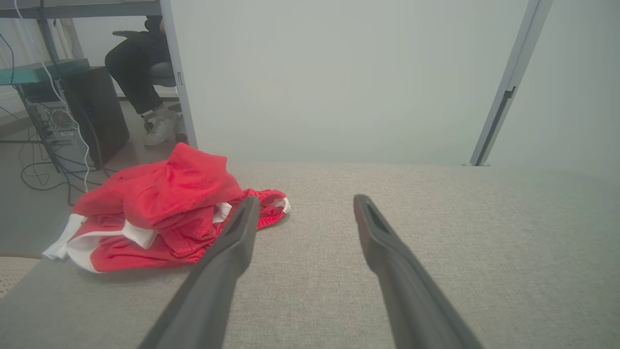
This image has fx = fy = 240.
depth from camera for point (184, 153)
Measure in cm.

around 24.8 cm

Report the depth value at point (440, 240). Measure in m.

around 0.307 m

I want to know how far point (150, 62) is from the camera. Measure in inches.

around 56.8 in

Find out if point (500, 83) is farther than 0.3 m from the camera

yes

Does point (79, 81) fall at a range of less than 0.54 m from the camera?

no

